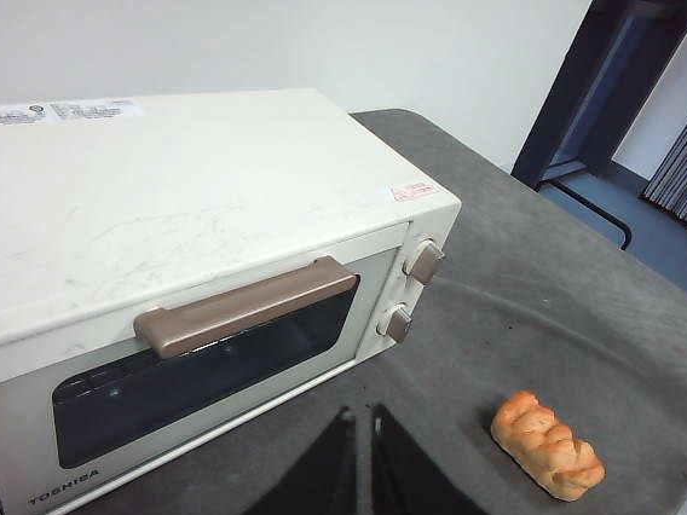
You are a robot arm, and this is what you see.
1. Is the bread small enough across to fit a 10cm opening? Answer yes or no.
Yes
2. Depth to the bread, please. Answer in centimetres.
Approximately 49.9cm.
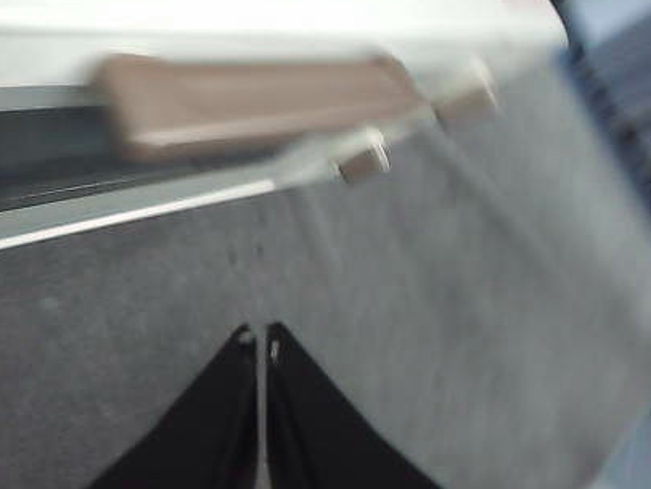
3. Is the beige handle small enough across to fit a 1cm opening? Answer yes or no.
No
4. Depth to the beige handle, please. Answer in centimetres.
Approximately 20.9cm.
